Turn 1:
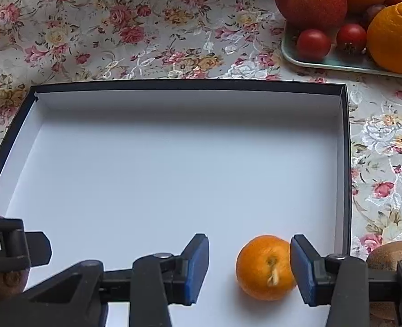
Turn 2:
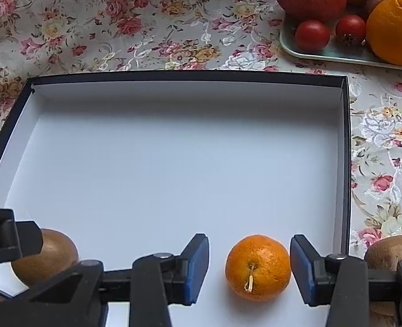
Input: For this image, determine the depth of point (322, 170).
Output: Roughly 9.3 inches.
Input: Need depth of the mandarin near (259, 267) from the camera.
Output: About 7.3 inches from the camera.
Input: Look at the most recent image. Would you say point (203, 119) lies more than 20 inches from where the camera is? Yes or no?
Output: no
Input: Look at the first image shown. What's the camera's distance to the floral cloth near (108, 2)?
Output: The floral cloth near (108, 2) sits about 14.1 inches away.
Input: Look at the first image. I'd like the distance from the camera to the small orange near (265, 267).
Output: Its depth is about 7.4 inches.
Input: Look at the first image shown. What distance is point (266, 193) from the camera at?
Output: 9.6 inches from the camera.
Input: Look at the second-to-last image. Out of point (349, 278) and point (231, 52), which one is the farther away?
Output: It's point (231, 52).
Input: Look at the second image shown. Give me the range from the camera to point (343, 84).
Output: Close to 8.8 inches.
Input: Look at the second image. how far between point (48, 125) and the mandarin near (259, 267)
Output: Around 10.4 inches, point to point.
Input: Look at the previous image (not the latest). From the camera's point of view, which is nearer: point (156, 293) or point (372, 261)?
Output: Going with point (156, 293).
